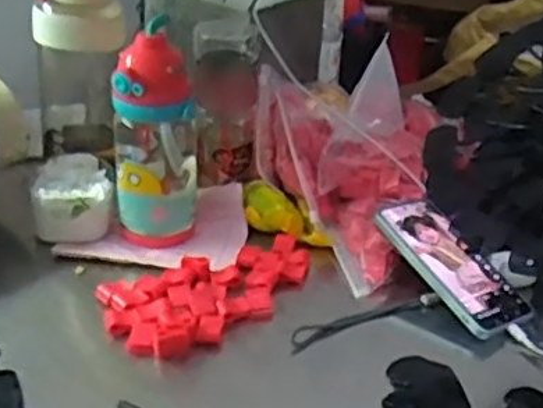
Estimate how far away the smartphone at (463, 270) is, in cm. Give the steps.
Edges: (387, 205), (509, 326)
Actual size across the line of sight: about 15.9 cm
Apparent size = sqrt((509 - 387)^2 + (326 - 205)^2) = 172 px
Focal length: about 790 px
Depth = focal length * actual size / apparent size = 790 * 15.9 / 172 = 73.0 cm
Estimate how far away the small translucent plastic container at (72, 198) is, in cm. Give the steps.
Edges: (72, 153), (72, 243)
Actual size across the line of sight: about 8.9 cm
Apparent size = 243 - 153 = 90 px
Depth = focal length * actual size / apparent size = 790 * 8.9 / 90 = 78.1 cm
